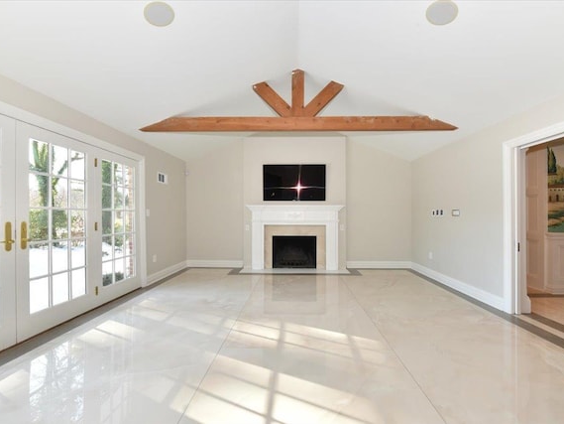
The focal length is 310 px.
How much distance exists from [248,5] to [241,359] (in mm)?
3146

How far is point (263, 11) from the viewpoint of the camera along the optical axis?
9.98 ft

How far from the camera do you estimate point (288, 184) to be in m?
6.58

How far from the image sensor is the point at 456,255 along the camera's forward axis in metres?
4.88

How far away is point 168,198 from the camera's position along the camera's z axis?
608 cm

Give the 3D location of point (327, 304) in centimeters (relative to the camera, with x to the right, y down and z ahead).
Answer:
(61, 122, 408)

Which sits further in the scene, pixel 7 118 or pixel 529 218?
pixel 529 218

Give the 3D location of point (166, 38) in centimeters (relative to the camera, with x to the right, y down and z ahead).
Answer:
(-112, -168, 304)

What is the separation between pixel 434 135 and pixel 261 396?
15.4ft

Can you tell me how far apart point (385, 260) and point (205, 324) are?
15.1ft

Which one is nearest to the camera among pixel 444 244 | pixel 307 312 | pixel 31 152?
pixel 31 152

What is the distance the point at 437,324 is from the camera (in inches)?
130

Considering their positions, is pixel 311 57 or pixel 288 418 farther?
pixel 311 57

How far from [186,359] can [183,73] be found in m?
3.09

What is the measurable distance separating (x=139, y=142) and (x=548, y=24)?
5120 mm

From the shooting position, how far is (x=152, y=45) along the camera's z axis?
3074mm

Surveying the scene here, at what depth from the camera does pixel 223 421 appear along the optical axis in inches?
70.6

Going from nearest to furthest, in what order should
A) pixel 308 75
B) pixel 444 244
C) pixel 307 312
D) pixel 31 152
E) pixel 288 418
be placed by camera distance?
pixel 288 418
pixel 31 152
pixel 307 312
pixel 308 75
pixel 444 244

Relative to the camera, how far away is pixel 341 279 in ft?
18.5

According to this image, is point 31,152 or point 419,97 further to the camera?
point 419,97

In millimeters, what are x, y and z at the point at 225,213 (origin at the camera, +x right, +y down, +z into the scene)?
(-1253, 44, 6966)

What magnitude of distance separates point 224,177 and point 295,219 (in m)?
1.90

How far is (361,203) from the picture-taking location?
6794mm
